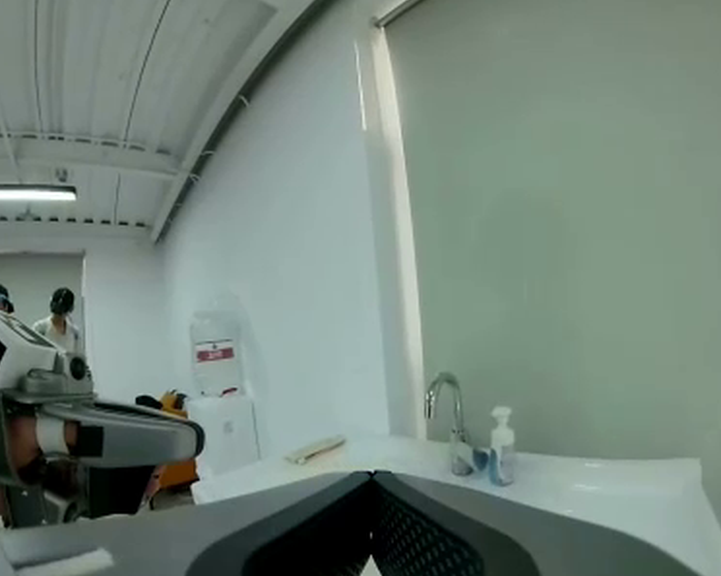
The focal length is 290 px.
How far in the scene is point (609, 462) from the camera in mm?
420

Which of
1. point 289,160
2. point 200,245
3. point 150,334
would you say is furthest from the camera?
point 150,334

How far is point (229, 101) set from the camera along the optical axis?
1.796 metres

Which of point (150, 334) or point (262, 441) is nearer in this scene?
point (262, 441)

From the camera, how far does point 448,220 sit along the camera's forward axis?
91.9 centimetres

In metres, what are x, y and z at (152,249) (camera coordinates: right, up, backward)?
(-2.905, 0.613, -3.694)

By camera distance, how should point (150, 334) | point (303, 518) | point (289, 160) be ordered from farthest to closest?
point (150, 334) → point (289, 160) → point (303, 518)

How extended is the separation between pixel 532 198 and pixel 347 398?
837mm

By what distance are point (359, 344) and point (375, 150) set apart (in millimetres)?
664

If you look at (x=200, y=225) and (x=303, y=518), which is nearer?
(x=303, y=518)

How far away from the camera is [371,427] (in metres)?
0.852

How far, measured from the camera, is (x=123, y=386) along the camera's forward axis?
3.059 metres

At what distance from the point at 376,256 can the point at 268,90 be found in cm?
143.3

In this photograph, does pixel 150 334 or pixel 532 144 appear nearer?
pixel 532 144

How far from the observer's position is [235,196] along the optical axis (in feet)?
5.791

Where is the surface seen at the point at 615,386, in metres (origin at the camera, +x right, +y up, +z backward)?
(0.622, -0.222, -0.541)

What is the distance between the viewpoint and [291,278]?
1.222 m

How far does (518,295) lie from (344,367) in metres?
0.593

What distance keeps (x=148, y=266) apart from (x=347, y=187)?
3.875 m

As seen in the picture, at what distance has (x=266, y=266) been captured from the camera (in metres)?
1.395

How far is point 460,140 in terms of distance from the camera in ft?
2.967

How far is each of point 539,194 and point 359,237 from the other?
550 millimetres

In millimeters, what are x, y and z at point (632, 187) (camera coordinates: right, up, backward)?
(661, 276, -552)
